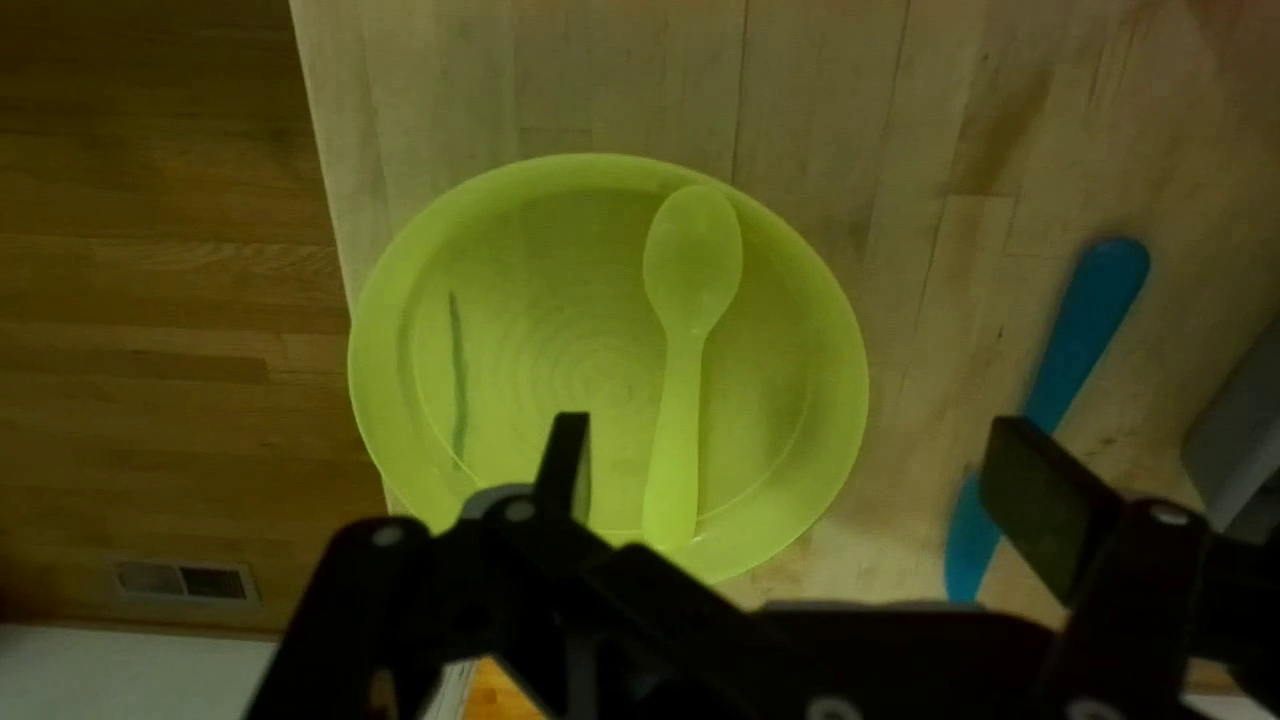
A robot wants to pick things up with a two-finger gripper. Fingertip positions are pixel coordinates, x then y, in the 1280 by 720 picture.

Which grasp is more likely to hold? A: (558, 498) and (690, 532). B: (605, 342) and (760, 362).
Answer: B

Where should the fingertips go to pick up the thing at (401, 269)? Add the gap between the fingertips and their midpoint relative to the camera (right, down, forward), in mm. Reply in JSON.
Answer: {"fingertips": [[633, 369], [729, 385]], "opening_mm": 36, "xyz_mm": [13, 5, 272]}

